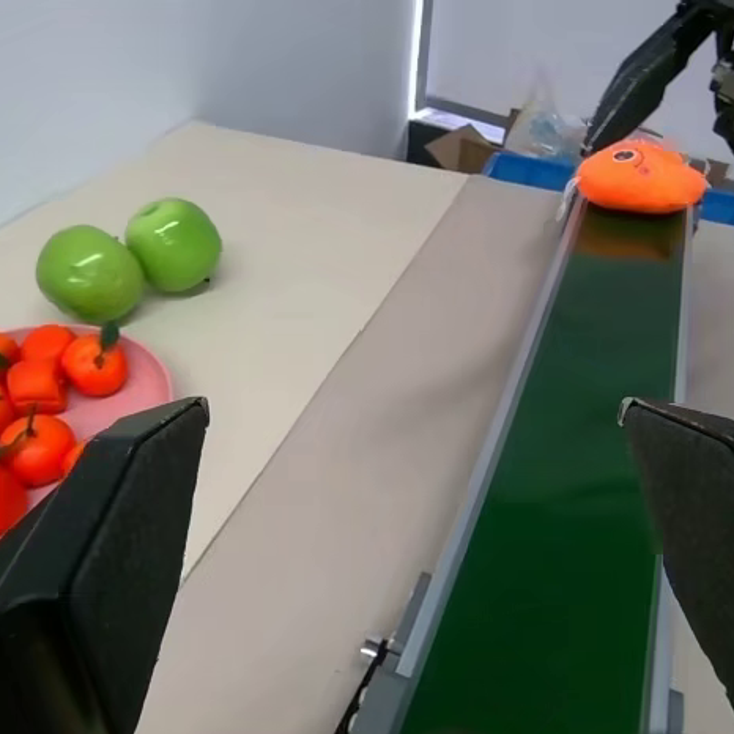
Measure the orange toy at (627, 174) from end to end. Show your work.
True size ≈ 11.0 cm
Edge pixels: (576, 170), (706, 182)
Size in the image = √((706 - 576)² + (182 - 170)²) = 131 px
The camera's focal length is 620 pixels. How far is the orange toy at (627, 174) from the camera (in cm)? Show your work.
Distance from the camera = focal length × true size / size in the image = 620 × 11.0 / 131 = 52.1 cm
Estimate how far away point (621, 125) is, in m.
0.240
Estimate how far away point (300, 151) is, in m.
0.772
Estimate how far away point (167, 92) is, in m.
0.762
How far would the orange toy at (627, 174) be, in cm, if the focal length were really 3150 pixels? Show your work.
Distance from the camera = focal length × true size / size in the image = 3150 × 11.0 / 131 = 264.5 cm
